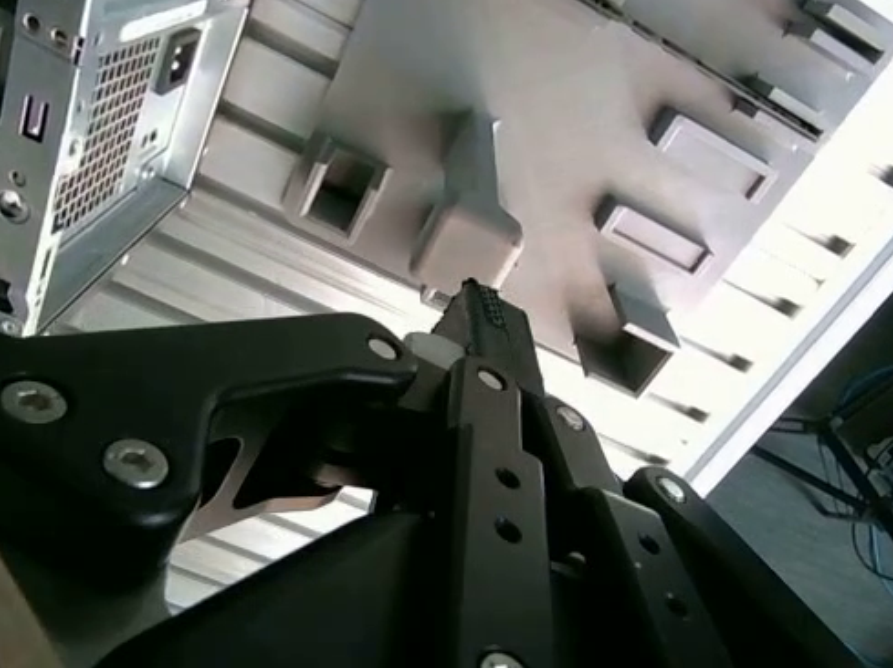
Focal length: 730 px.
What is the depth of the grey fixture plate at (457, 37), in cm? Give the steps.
Actual size: about 21.7 cm
Opposite edges: (361, 9), (780, 200)
Size in the image = sqrt((780 - 361)^2 + (200 - 9)^2) = 460 px
Depth = focal length * actual size / size in the image = 730 * 21.7 / 460 = 34.4 cm
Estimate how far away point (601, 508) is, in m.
0.101
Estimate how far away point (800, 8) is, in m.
0.308
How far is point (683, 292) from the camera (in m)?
0.381
